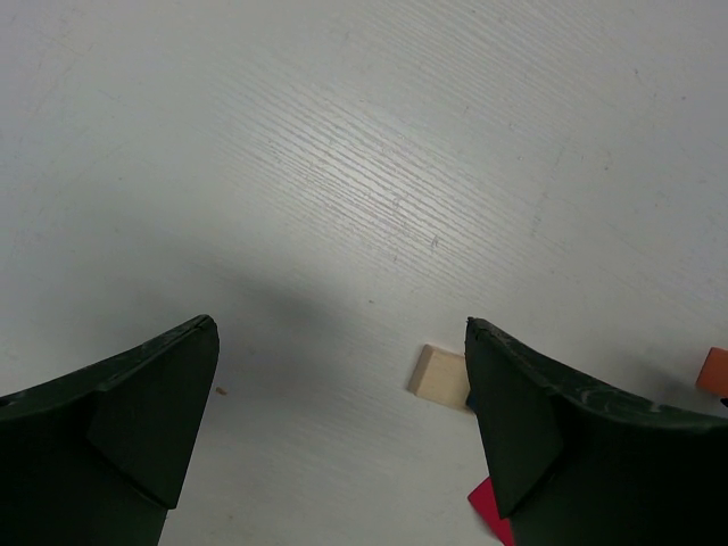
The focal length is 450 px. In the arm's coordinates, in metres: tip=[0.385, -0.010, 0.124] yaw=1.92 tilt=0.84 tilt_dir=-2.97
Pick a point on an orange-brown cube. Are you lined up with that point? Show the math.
Orange-brown cube: pixel (713, 374)
Spot straight below the gripper: (311, 293)
Gap right in the image ≈ 0.270 m
Gap up in the image ≈ -0.059 m
Image right, in the arm's axes = (cos(yaw), sin(yaw)) = (cos(1.92), sin(1.92)) = (-0.342, 0.940)
Image up, in the arm's axes = (-sin(yaw), cos(yaw)) = (-0.940, -0.342)
Move = gap right · image right + gap up · image up = 0.270 · (-0.342, 0.940) + (-0.059) · (-0.940, -0.342) = (-0.037, 0.274) m
New position = tip + move = (0.385, -0.010) + (-0.037, 0.274) = (0.348, 0.264) m
Length of the move = √((-0.037)² + 0.274²) = 0.276 m
Lined up (within 0.02 m)? 0.276 ≥ 0.02, so no
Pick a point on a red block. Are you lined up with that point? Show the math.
Red block: pixel (481, 497)
Spot straight below the gripper: (311, 293)
Gap right in the image ≈ 0.109 m
Gap up in the image ≈ -0.134 m
Image right, in the arm's axes = (cos(yaw), sin(yaw)) = (cos(1.92), sin(1.92)) = (-0.342, 0.940)
Image up, in the arm's axes = (-sin(yaw), cos(yaw)) = (-0.940, -0.342)
Move = gap right · image right + gap up · image up = 0.109 · (-0.342, 0.940) + (-0.134) · (-0.940, -0.342) = (0.089, 0.148) m
New position = tip + move = (0.385, -0.010) + (0.089, 0.148) = (0.474, 0.138) m
Length of the move = √(0.089² + 0.148²) = 0.173 m
Lined up (within 0.02 m)? 0.173 ≥ 0.02, so no
